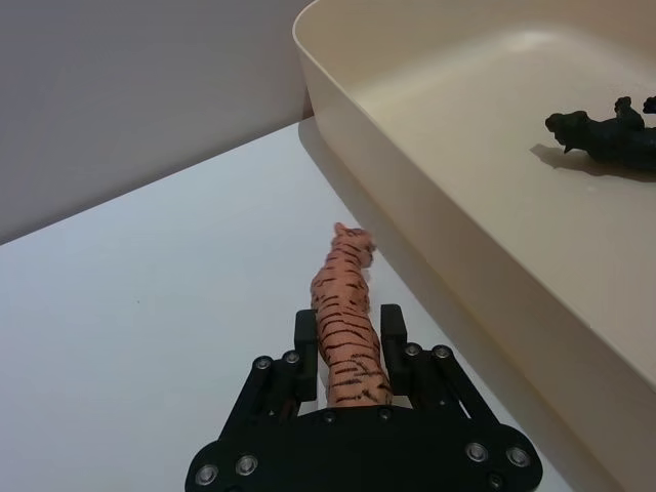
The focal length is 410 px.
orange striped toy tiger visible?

yes

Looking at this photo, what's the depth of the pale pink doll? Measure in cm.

no pale pink doll in this image

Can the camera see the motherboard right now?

no

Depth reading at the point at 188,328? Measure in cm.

~20.8 cm

